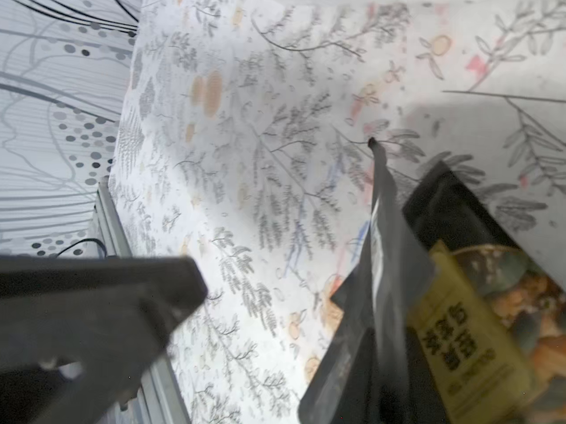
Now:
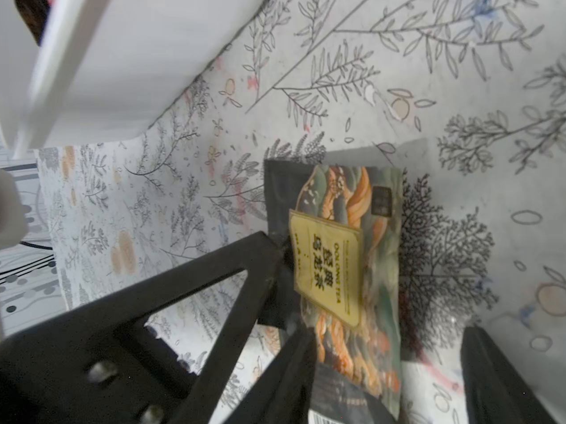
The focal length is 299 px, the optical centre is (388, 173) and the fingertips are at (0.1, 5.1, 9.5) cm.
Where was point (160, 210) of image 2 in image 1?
[270, 91]
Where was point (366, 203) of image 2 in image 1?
out of view
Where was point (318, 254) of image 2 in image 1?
[451, 324]
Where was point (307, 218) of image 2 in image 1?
[462, 280]
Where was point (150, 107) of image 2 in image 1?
out of view
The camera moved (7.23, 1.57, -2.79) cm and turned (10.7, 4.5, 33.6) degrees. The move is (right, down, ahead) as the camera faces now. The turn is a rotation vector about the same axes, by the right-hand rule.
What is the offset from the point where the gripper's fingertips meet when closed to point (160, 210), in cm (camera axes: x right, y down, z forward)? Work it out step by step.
Same point in image 1: (270, 91)
Lens distortion: small
With the camera's turn undone = (270, 91) rotated by (-10.7, -4.5, -33.6) degrees = (234, 231)
Parallax in x = 234 - 160 = 74 px
Pixels from centre = 234 - 388 = -154 px
Depth = (focal length * move right - pixels from centre * move ahead) / parallax = (299 * 7.23 - (-154) * (-2.79)) / 74 = (2161.77 - 429.66) / 74 = 1732.11 / 74 = 23.4 cm
Right of the camera ≈ -17.8 cm
Down from the camera ≈ 2.7 cm
Offset = (right, down, depth) - fingertips = (-17.8, 2.7, 23.4) - (0.1, 5.1, 9.5) = (-17.9, -2.4, 13.9) cm
Between the fingers? no
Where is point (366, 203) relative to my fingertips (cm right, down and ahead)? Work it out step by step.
Same point in image 1: out of view, so can't triangulate
Estimated depth ≈ 10.5 cm
Right of the camera = (x - centre x) * depth / focal length = (366 - 388) * 10.5 / 299 = -0.8 cm
Down from the camera = (y - centre y) * depth / focal length = (203 - 173) * 10.5 / 299 = 1.1 cm
Offset = (right, down, depth) - fingertips = (-0.8, 1.1, 10.5) - (0.1, 5.1, 9.5) = (-0.9, -4.0, 1.0) cm
Between the fingers? no
